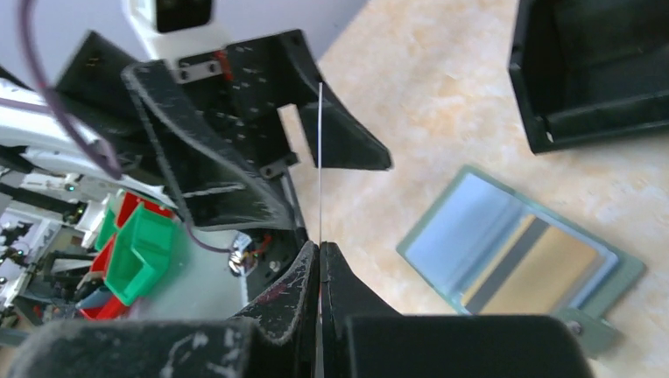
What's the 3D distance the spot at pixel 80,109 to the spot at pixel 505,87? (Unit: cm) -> The distance is about 35.9 cm.
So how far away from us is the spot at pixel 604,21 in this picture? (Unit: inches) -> Roughly 11.2 in.
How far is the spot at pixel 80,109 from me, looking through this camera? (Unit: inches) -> Somewhere near 10.8 in.
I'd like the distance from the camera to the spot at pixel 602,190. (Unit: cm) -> The camera is 25.9 cm from the spot at pixel 602,190.
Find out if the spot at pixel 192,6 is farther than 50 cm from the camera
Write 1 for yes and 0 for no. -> 0
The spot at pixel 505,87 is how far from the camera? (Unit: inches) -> The camera is 14.1 in from the spot at pixel 505,87.
